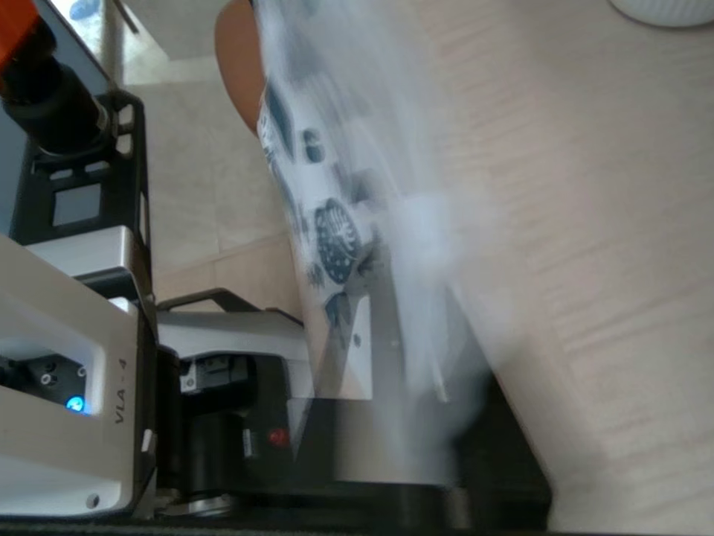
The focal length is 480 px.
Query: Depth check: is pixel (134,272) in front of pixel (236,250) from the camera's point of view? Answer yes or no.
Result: Yes
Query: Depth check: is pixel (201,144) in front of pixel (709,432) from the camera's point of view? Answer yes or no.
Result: No
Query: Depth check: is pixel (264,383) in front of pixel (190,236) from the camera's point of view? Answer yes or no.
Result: Yes
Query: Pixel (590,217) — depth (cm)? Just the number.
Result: 26.6
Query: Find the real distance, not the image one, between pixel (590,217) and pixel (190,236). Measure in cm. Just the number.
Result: 121.2
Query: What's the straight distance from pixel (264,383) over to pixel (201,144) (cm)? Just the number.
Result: 93.8
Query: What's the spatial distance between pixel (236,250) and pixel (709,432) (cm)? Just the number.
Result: 116.8
